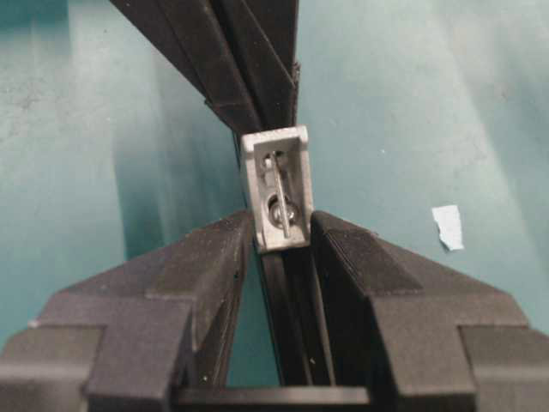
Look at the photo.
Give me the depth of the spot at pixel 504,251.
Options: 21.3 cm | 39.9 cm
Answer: 21.3 cm
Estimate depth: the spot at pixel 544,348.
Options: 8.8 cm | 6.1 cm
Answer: 8.8 cm
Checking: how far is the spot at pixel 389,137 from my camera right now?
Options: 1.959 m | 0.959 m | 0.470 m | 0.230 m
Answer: 0.230 m
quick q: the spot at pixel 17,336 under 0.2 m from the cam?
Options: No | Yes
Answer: Yes
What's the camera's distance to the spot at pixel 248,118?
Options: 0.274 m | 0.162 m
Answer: 0.162 m
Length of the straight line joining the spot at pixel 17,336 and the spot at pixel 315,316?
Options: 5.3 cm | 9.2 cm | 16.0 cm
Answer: 9.2 cm
